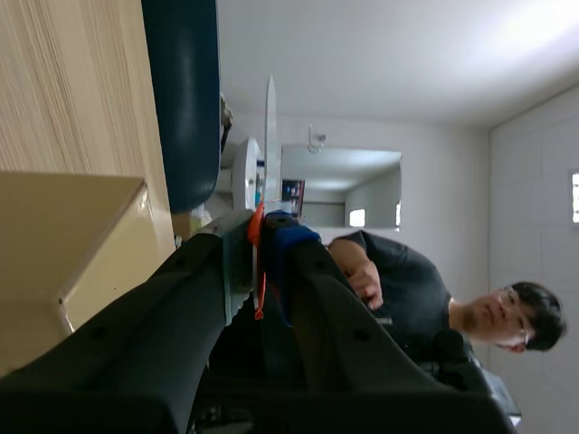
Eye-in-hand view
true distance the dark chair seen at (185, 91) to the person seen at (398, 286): 80cm
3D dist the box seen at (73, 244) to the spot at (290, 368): 85cm
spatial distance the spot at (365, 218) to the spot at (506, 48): 156cm
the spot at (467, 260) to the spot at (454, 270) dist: 12cm
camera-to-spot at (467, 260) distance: 262cm
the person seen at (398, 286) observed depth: 105cm
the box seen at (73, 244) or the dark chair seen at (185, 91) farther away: The dark chair
